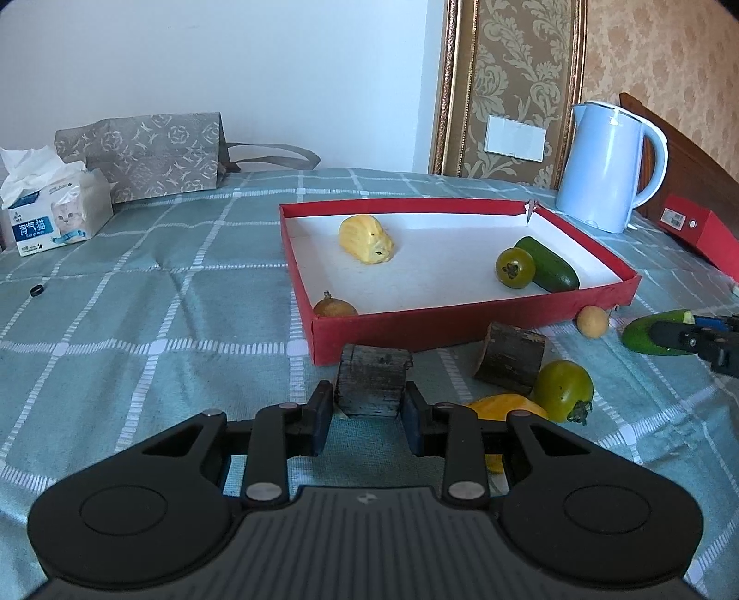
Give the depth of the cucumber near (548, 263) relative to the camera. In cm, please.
27.4

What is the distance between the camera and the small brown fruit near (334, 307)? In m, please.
0.191

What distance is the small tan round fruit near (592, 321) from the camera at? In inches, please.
8.7

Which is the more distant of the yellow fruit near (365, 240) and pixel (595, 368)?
yellow fruit near (365, 240)

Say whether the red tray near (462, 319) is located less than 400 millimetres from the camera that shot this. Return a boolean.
True

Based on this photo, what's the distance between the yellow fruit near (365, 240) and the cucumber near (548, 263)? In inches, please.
6.4

